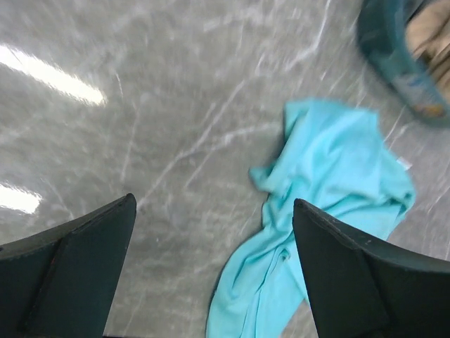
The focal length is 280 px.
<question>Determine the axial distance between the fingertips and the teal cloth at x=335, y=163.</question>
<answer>About 0.170 metres, forward only.</answer>
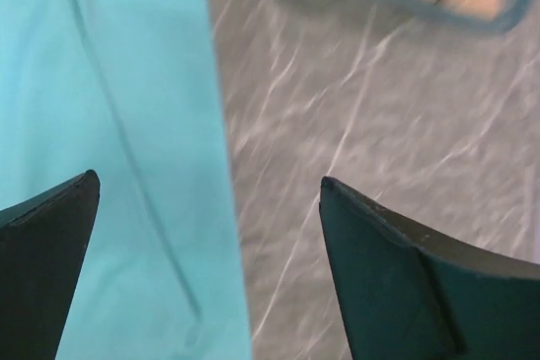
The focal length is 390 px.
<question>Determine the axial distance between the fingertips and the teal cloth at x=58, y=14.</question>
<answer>About 0.178 metres, forward only.</answer>
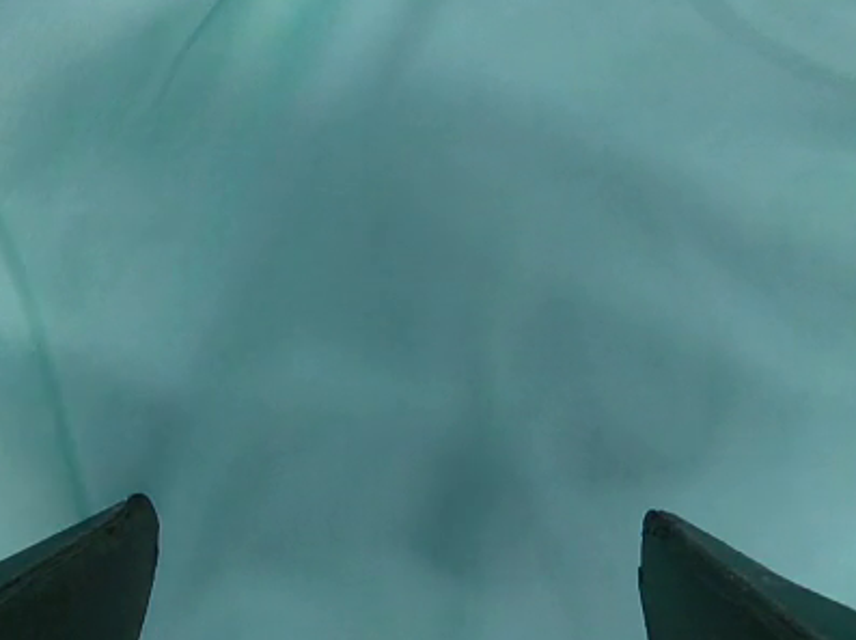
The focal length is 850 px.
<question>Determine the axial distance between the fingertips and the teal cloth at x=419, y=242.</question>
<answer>About 0.058 metres, forward only.</answer>
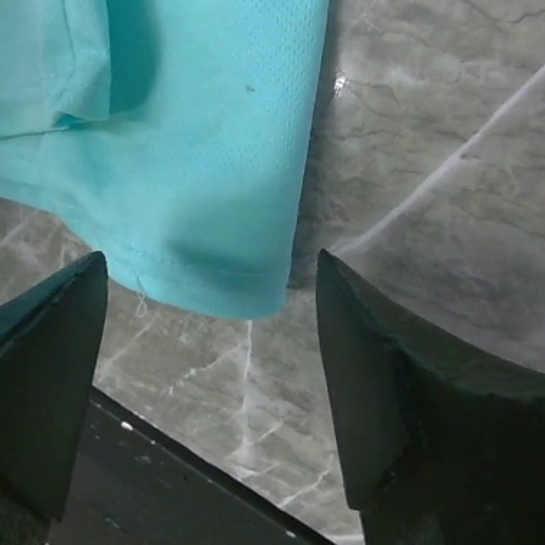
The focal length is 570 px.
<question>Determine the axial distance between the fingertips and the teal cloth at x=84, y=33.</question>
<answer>About 0.054 metres, forward only.</answer>
